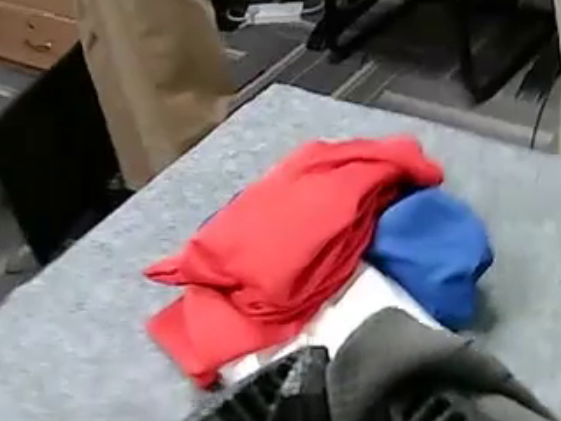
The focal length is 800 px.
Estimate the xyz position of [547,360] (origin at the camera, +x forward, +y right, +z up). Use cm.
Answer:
(47.2, 16.4, -9.2)

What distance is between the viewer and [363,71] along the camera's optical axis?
2.076m

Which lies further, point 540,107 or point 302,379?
point 540,107

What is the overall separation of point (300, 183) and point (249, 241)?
58 millimetres

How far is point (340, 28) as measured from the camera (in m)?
2.202

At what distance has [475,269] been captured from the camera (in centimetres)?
49.1

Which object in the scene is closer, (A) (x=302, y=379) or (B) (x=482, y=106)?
(A) (x=302, y=379)

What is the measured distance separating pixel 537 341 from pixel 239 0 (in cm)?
217.6

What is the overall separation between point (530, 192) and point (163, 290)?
0.286 metres

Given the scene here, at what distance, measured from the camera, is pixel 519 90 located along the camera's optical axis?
6.143ft

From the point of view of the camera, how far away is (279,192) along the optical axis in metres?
0.574

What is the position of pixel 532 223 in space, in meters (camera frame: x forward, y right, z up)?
(0.560, 0.182, -0.009)

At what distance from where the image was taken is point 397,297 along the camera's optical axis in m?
0.507

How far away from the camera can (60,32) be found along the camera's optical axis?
224.7 centimetres

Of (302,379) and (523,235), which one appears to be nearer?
(302,379)

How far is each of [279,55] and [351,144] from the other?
1681 mm

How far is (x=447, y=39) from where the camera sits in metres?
2.100
